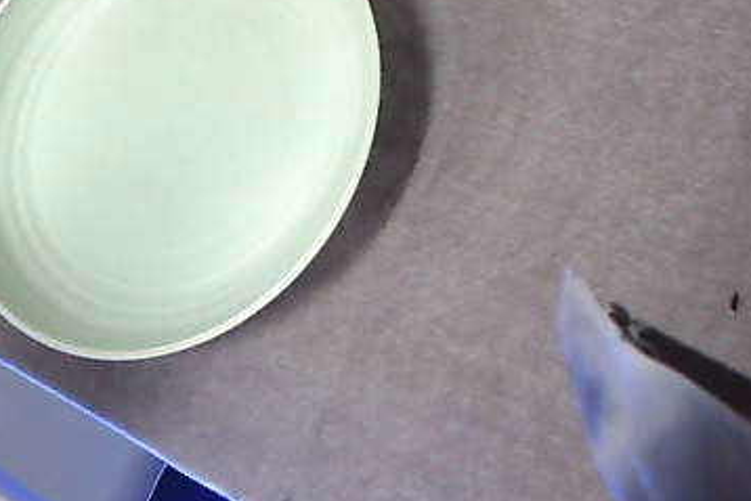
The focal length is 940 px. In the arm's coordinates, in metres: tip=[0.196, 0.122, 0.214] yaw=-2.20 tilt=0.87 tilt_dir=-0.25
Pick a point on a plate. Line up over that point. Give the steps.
Plate: pixel (166, 116)
Spot straight below the gripper: (493, 456)
Offset right in the picture ≈ -0.121 m
Offset up in the picture ≈ 0.137 m
Picture right, in the arm's axes = (cos(yaw), sin(yaw)) = (cos(-2.20), sin(-2.20)) = (-0.589, -0.808)
Picture up, in the arm's axes = (-sin(yaw), cos(yaw)) = (0.808, -0.589)
Move = offset right × picture right + offset up × picture up = -0.121 × (-0.589, -0.808) + 0.137 × (0.808, -0.589) = (0.182, 0.017) m
Target = tip + move = (0.196, 0.122) + (0.182, 0.017) = (0.378, 0.139) m
Distance to move = √(0.182² + 0.017²) = 0.183 m
Already lined up (within 0.02 m)? 0.183 ≥ 0.02, so no
